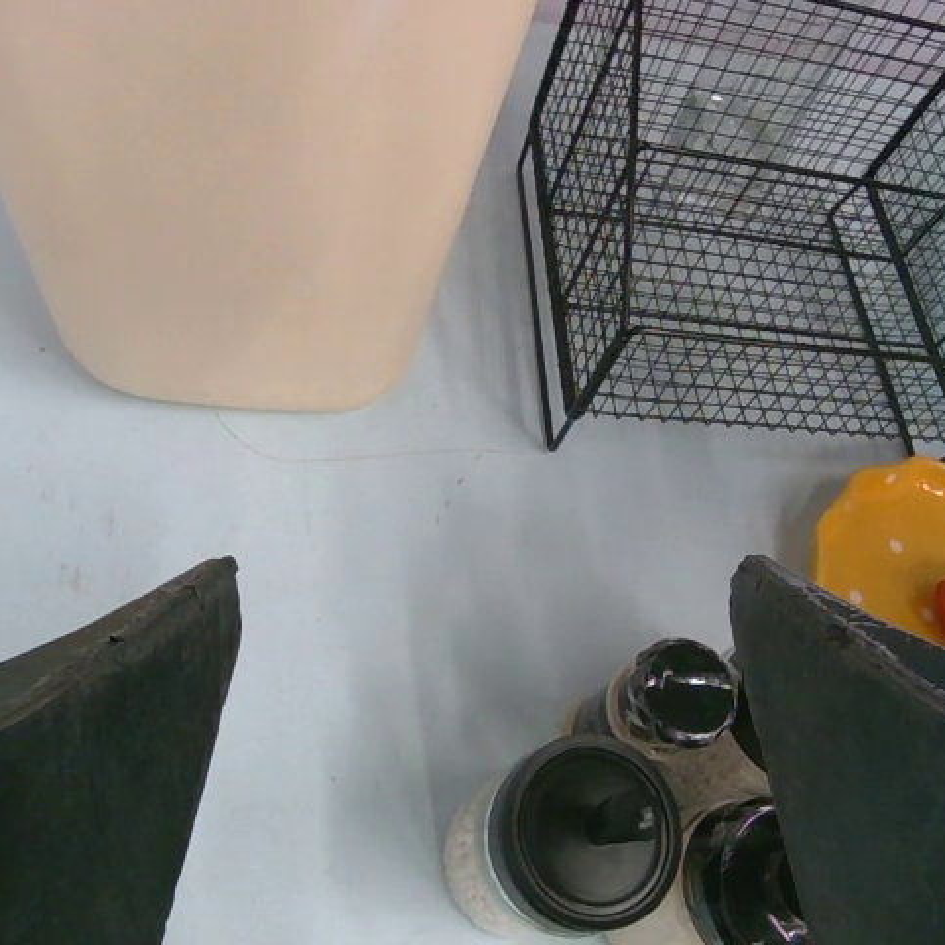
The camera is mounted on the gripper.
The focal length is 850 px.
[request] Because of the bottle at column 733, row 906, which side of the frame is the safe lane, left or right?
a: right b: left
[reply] b
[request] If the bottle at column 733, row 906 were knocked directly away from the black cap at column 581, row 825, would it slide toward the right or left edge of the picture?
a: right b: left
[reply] a
